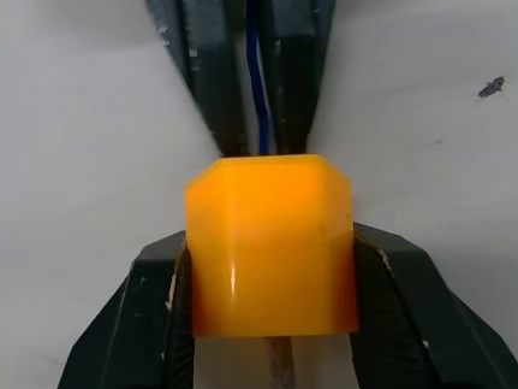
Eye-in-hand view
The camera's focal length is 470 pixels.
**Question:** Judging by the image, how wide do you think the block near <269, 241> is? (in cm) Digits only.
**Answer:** 2.9

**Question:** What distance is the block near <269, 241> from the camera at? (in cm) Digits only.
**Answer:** 7.8

